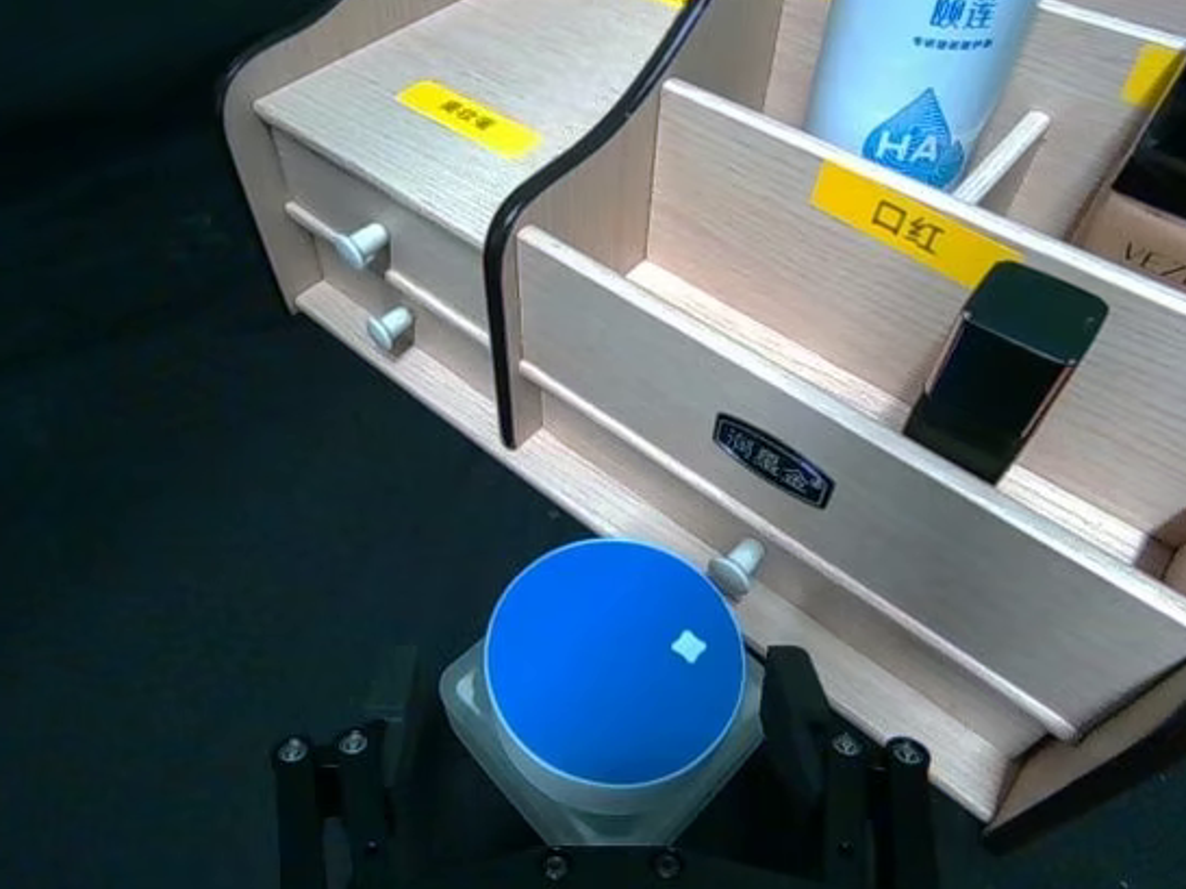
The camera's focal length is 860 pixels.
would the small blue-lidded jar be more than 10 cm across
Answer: No.
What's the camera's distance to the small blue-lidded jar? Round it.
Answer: 17 cm.
